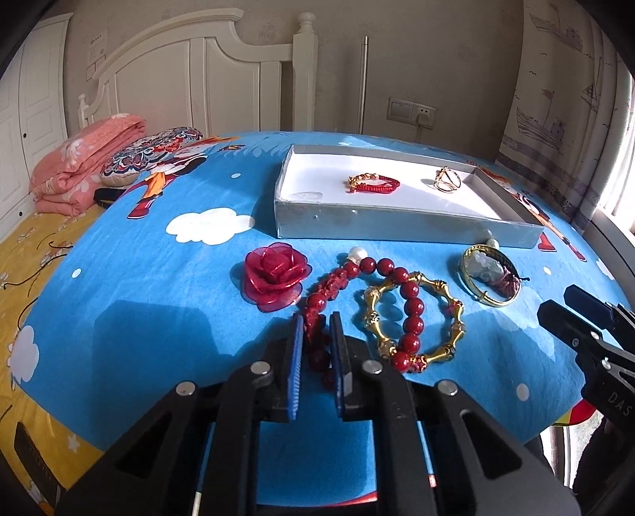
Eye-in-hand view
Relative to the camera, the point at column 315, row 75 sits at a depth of 67.0cm.
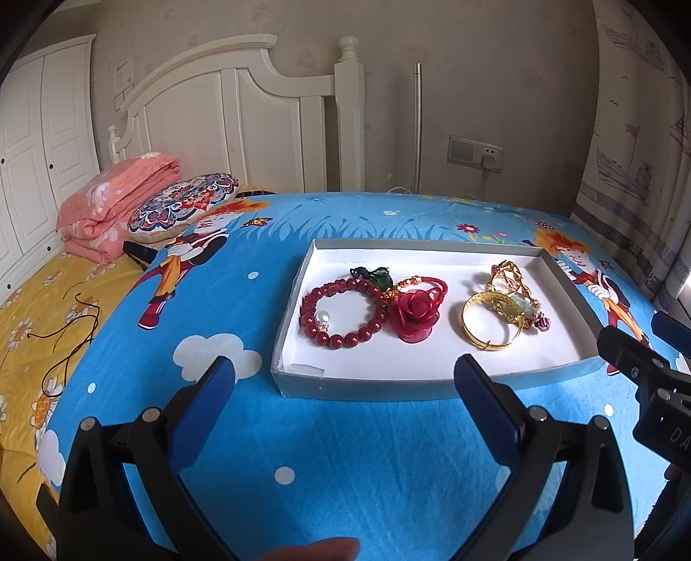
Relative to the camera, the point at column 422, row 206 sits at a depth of 43.7cm.
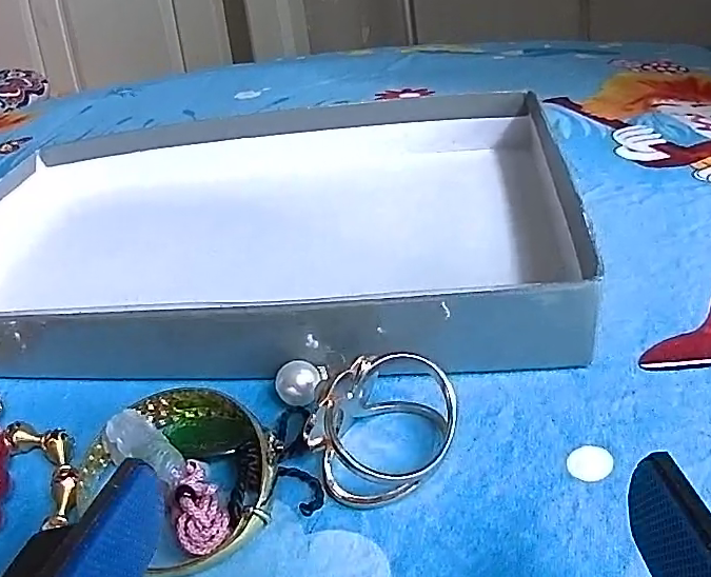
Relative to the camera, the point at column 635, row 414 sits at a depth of 17.1cm.
